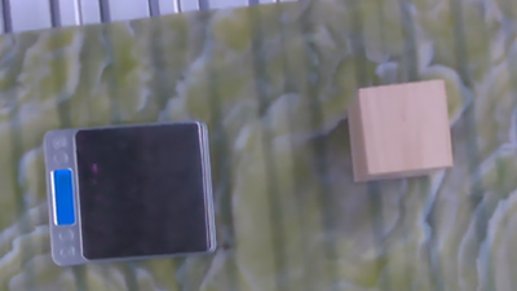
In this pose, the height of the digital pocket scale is 0.016 m.
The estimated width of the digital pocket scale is 0.128 m.
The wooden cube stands 0.059 m high.
